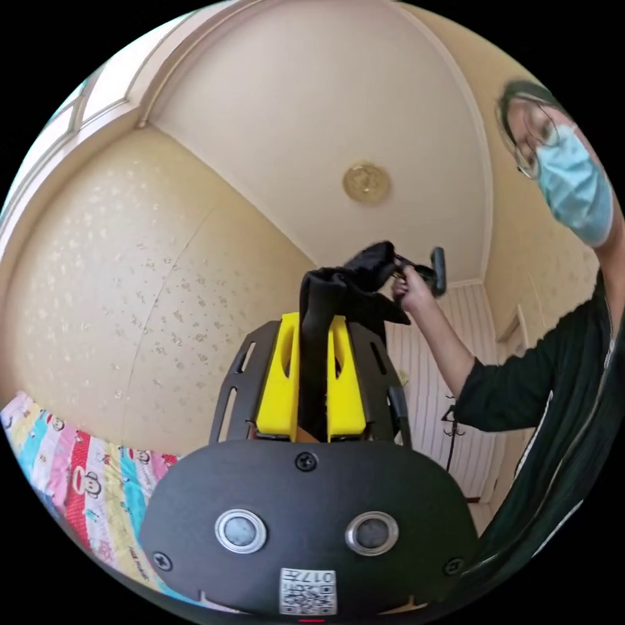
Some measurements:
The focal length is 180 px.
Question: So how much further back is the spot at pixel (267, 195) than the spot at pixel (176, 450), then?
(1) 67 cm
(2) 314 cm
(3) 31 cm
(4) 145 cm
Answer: (1) 67 cm

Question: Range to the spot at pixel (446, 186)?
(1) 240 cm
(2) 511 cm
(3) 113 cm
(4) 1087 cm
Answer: (3) 113 cm

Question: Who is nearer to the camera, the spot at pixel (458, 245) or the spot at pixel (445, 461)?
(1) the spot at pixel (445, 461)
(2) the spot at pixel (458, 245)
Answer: (1) the spot at pixel (445, 461)

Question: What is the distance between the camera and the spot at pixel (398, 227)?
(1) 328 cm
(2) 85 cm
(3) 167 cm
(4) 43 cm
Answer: (3) 167 cm

